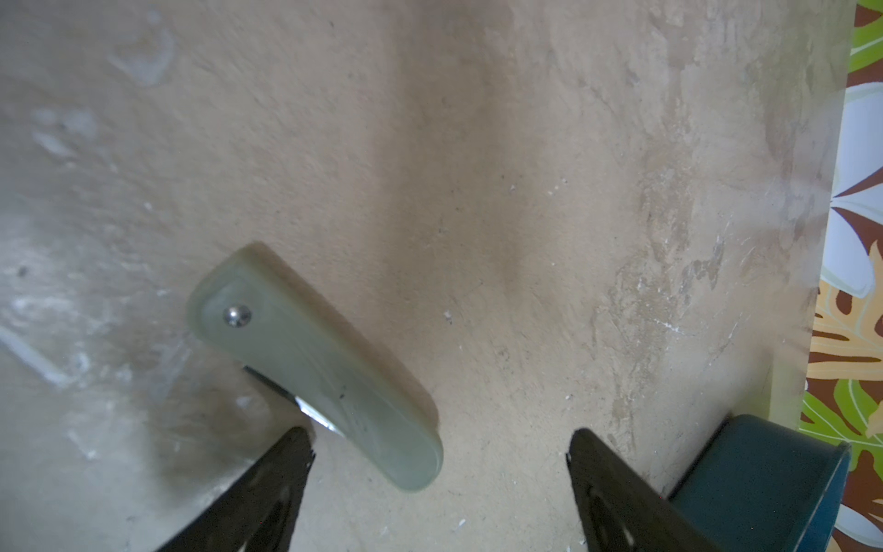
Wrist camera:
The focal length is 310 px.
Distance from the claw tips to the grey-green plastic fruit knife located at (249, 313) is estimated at 0.065 m.
